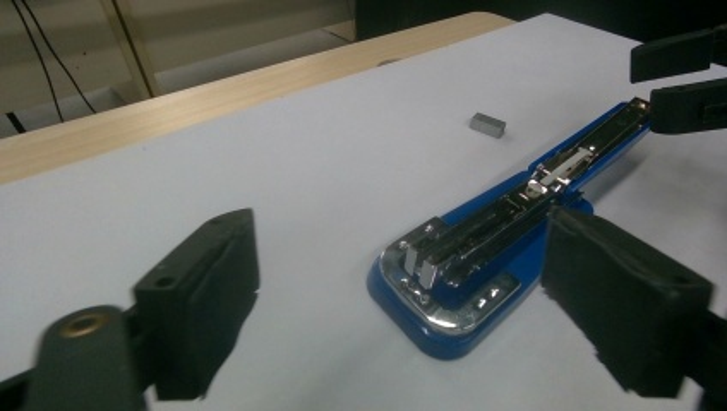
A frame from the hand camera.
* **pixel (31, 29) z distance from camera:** 95 centimetres
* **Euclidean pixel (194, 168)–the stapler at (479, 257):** 18 centimetres
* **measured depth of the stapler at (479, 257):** 16 centimetres
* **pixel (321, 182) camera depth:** 23 centimetres
